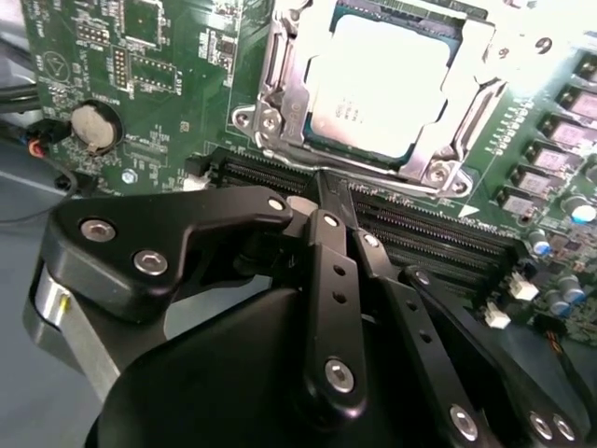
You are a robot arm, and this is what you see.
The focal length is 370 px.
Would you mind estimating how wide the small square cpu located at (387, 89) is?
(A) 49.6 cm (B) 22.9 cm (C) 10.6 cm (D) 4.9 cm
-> (D)
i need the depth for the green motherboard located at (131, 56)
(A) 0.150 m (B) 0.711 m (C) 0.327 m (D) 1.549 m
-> (A)
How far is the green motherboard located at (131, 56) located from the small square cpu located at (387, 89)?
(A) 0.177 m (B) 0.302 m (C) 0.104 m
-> (C)
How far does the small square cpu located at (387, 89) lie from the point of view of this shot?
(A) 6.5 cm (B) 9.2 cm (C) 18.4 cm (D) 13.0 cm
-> (D)
